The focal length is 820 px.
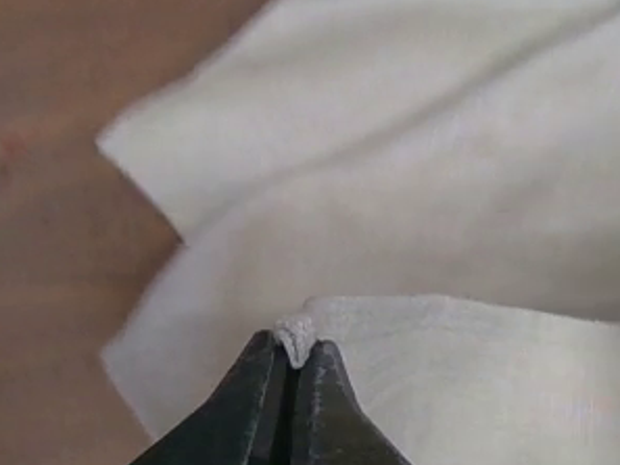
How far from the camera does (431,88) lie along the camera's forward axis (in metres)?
0.37

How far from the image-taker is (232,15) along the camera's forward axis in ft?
1.16

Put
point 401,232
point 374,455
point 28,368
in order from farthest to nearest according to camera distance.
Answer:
point 401,232, point 28,368, point 374,455

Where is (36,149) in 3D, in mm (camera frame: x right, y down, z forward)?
(-112, -34, 338)

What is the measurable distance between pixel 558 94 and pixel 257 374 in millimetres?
301

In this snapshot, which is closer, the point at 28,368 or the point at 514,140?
the point at 28,368

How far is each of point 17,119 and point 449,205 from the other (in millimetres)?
190

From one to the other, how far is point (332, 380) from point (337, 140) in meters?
0.25

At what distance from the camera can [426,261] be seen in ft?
1.21

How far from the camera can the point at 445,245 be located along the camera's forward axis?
1.221ft

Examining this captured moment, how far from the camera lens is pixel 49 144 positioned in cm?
33.9

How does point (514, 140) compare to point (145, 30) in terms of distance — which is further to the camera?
point (514, 140)

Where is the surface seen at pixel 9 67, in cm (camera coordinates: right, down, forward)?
(-12.3, -6.8, 33.6)

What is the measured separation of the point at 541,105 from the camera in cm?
37.8

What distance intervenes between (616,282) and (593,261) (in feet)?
0.05

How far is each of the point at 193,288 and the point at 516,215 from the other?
0.15 meters

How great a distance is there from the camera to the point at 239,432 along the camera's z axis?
3.81 inches

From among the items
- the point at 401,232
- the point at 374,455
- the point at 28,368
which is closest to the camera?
the point at 374,455

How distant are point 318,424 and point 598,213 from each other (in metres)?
0.32

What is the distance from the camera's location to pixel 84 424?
1.129ft

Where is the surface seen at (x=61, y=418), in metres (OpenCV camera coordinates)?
(-0.103, 0.077, 0.342)

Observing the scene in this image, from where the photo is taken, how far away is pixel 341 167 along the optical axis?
36.2 cm
